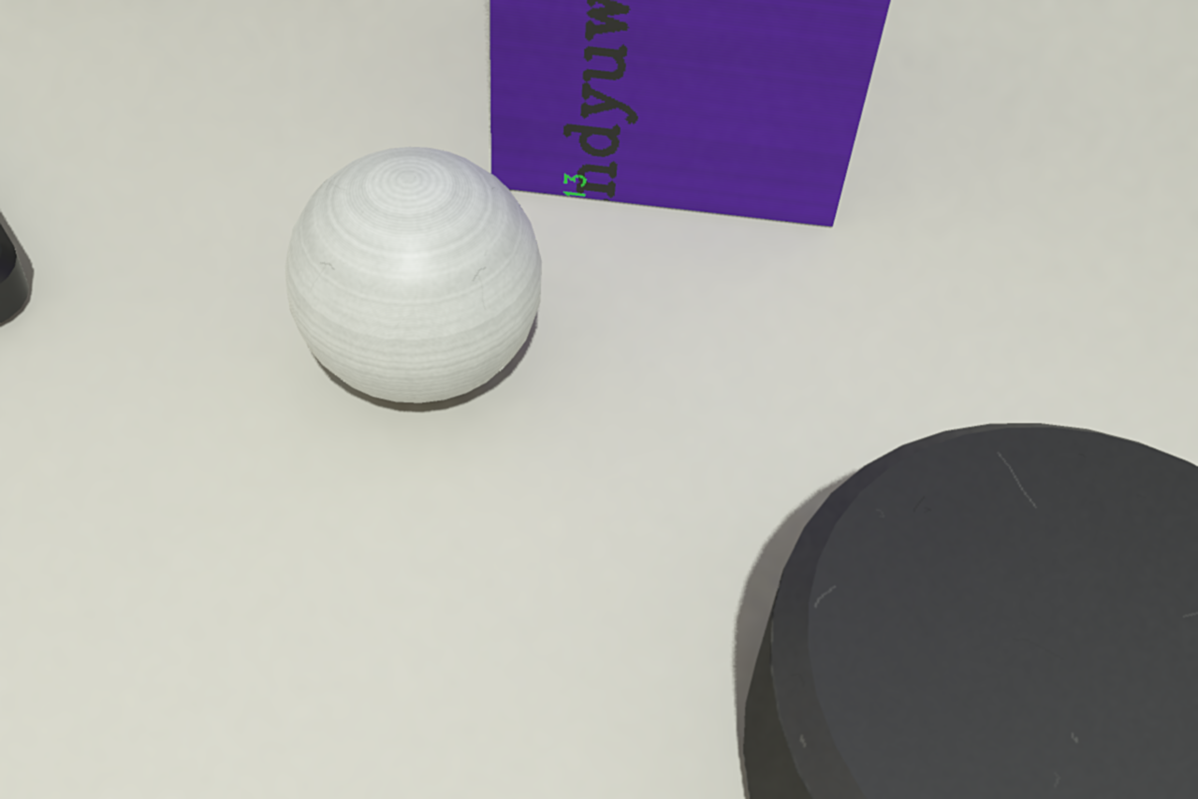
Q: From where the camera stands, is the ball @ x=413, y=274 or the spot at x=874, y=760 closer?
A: spot at x=874, y=760
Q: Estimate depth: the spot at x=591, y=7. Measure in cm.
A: 24.1
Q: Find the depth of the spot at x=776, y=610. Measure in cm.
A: 18.0
